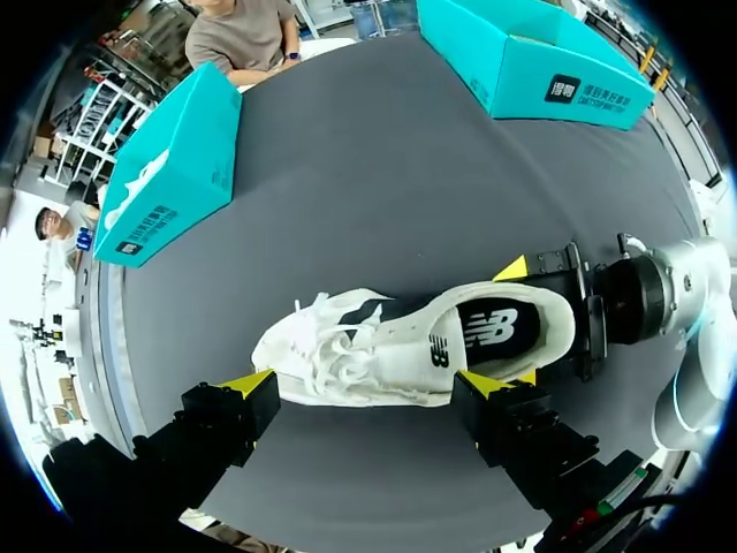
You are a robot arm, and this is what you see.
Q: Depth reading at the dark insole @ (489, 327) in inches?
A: I'd estimate 7.6 in.
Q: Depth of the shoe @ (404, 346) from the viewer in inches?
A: Roughly 6.0 in.
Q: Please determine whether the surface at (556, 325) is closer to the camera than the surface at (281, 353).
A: yes
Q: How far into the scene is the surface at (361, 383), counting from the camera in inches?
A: Around 6.4 in.
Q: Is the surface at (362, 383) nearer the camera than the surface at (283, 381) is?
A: yes
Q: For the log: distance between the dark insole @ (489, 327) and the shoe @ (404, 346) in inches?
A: Just about 3.7 in.
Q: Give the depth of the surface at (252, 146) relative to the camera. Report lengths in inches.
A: The camera is 12.9 in from the surface at (252, 146).
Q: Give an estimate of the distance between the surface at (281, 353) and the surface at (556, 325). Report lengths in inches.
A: Best guess: 8.7 in.
